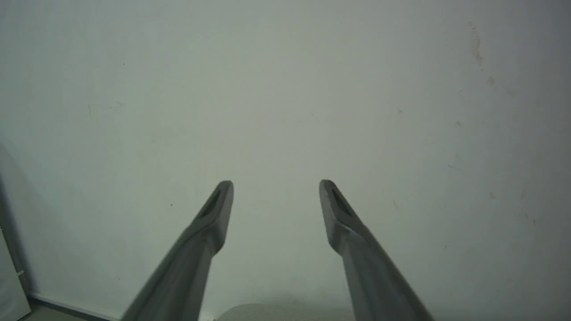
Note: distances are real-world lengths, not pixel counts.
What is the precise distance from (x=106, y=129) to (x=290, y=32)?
2.090 ft

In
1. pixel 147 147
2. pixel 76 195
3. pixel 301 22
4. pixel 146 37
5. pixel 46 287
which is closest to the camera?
pixel 301 22

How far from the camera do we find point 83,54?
25.72 inches

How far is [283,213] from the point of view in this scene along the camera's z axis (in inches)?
23.43

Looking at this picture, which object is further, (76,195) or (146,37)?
(76,195)

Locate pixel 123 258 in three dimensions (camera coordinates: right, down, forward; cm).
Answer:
(-58.4, 37.5, 77.7)

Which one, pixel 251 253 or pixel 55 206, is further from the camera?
pixel 55 206

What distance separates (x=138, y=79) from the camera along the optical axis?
0.623m

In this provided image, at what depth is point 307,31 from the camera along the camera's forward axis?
0.494 metres

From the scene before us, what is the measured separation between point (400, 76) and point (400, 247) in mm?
401

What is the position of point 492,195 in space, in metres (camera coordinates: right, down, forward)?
(0.451, 0.088, 0.465)

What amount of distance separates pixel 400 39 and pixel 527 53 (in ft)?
0.794

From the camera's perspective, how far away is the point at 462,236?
495mm

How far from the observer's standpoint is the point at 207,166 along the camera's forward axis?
2.042ft

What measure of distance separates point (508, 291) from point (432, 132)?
42.5cm

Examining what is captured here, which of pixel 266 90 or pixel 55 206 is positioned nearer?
pixel 266 90

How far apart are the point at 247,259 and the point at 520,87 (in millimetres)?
768

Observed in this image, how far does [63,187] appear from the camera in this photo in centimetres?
78.4

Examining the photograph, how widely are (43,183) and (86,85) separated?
0.474 metres

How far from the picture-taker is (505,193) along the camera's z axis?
0.458 m

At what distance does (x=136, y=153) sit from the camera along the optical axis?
2.208 ft

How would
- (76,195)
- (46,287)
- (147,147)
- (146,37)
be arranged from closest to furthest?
1. (146,37)
2. (147,147)
3. (76,195)
4. (46,287)

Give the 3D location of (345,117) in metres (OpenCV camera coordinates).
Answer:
(0.139, -0.086, 0.512)
